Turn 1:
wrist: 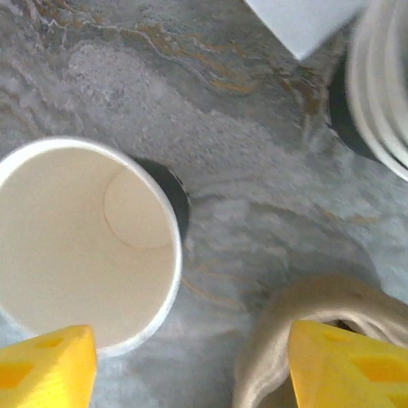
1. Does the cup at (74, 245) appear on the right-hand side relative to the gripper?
no
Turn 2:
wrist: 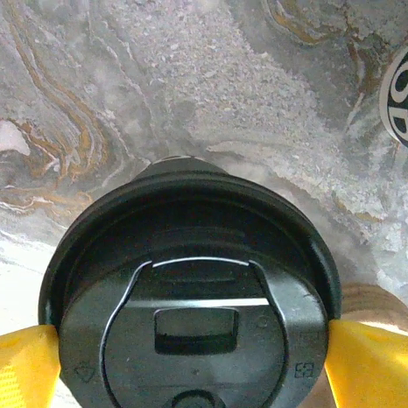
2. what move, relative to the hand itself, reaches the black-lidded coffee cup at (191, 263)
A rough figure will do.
0 centimeters left, 3 centimeters up and 0 centimeters back in the gripper frame.
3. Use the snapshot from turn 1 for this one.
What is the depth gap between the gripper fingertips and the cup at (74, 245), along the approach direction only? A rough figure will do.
That'd be 9 centimeters.
